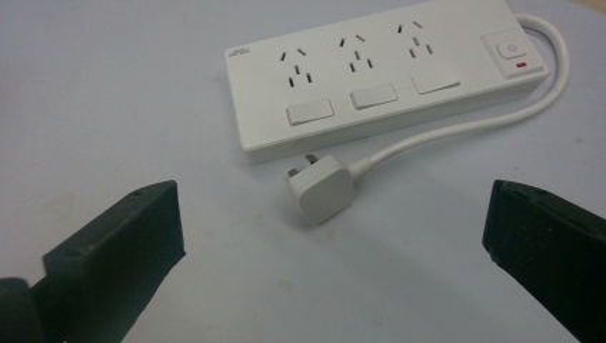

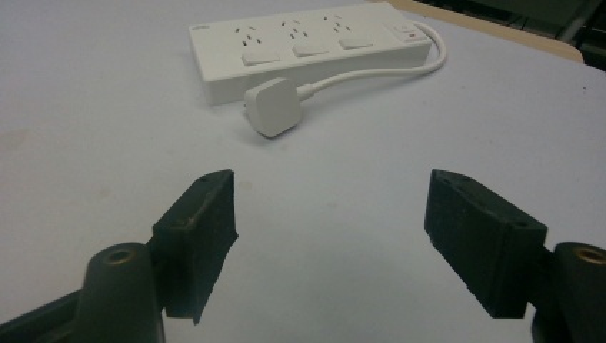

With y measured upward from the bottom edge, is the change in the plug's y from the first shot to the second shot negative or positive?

Positive.

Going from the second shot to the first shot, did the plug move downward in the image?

Yes.

